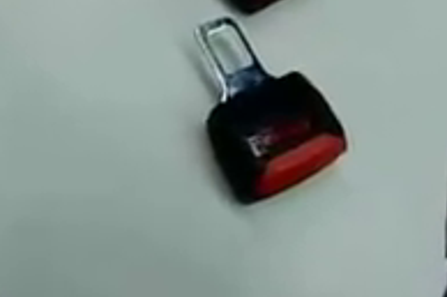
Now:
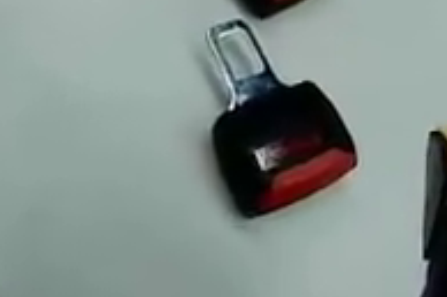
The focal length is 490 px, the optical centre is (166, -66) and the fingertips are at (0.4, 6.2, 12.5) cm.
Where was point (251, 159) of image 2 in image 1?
[245, 147]
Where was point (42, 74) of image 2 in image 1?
[38, 77]
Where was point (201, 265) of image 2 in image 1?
[202, 251]
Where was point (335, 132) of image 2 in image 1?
[324, 119]
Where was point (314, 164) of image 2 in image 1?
[305, 149]
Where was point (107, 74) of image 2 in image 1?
[102, 74]
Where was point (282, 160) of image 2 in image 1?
[274, 146]
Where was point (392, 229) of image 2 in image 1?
[386, 212]
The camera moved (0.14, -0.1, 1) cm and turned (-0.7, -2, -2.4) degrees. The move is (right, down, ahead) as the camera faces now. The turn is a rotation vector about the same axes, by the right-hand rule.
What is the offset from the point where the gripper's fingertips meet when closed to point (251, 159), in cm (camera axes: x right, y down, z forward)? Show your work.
In image 1: (245, 147)
Lens distortion: too large to triangulate
Estimated depth: about 17.7 cm
Right of the camera: about 3.4 cm
Down from the camera: about 8.9 cm
From the fingertips = (right, down, depth) - fingertips = (3.4, 8.9, 17.7) - (0.4, 6.2, 12.5) = (3.0, 2.7, 5.2) cm
Between the fingers? no
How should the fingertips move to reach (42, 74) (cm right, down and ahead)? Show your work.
In image 1: (38, 77)
Lens distortion: too large to triangulate
Estimated depth: about 21.3 cm
Right of the camera: about -5.7 cm
Down from the camera: about 6.4 cm
From the fingertips = (right, down, depth) - fingertips = (-5.7, 6.4, 21.3) - (0.4, 6.2, 12.5) = (-6.1, 0.2, 8.8) cm
Between the fingers? no
